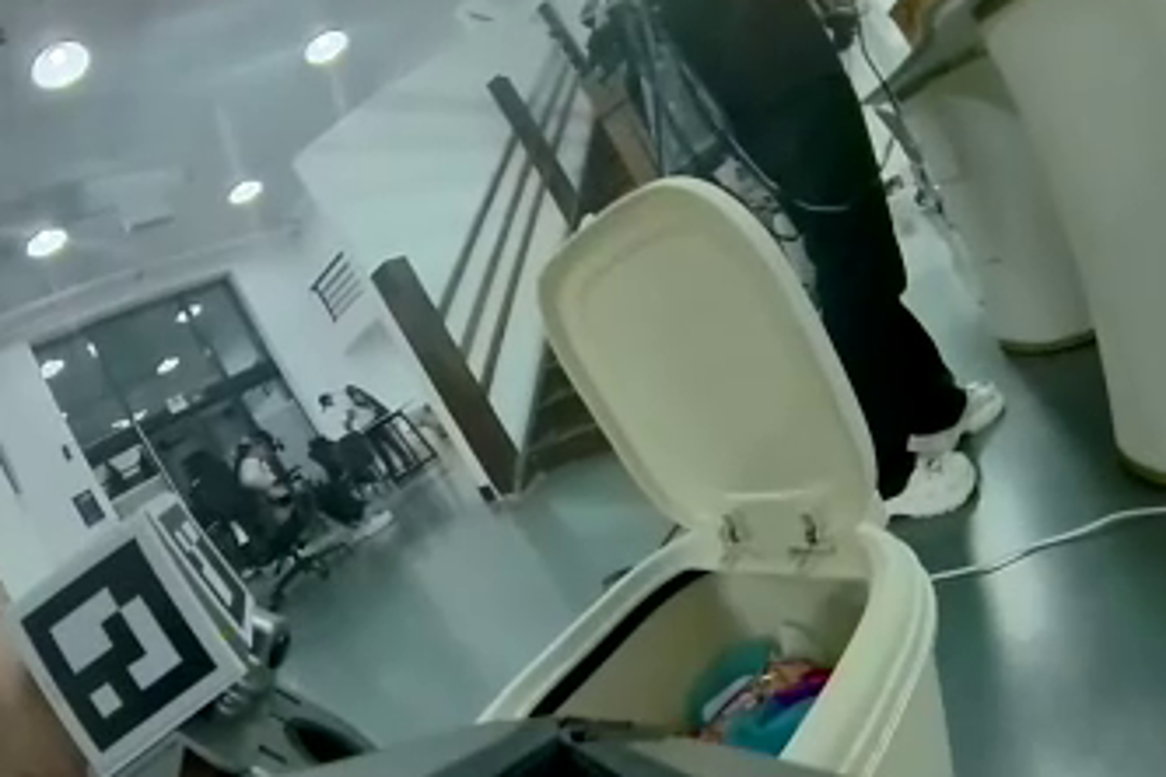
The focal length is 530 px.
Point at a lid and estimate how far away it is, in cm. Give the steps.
Position in the image: (684, 330)
Endpoints: (613, 204), (808, 545)
Size in pixels = √((808 − 613)² + (545 − 204)²) = 393 px
Real size ≈ 24.7 cm
Depth = focal length × real size ÷ size in pixels = 530 × 24.7 ÷ 393 = 33.3 cm
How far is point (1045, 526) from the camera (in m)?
0.65
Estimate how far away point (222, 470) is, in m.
3.11
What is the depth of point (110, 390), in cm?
513.4
